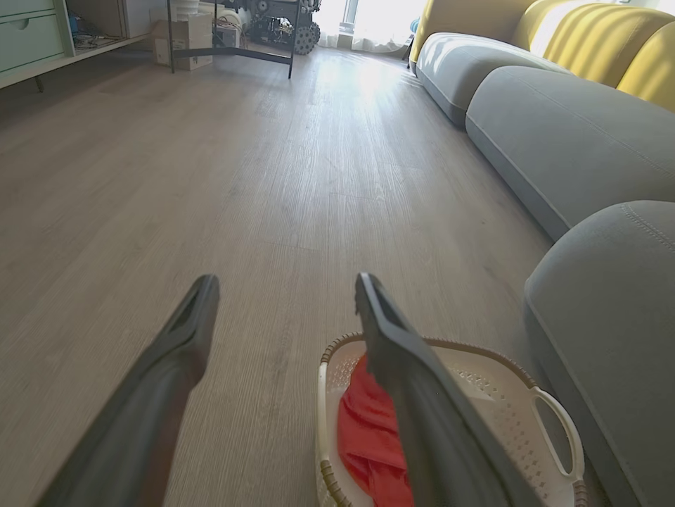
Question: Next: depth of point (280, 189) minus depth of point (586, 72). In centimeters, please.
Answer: -70.1 centimeters

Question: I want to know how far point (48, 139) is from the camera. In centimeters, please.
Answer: 106.1 centimeters

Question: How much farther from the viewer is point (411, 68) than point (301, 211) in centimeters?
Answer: 187.9 centimeters

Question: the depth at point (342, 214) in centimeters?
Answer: 103.0 centimeters

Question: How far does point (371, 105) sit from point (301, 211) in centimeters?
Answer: 126.7 centimeters

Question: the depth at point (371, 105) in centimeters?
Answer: 199.1 centimeters

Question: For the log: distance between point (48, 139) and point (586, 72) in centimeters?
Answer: 241.0 centimeters

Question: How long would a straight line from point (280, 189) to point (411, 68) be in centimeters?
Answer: 237.9 centimeters

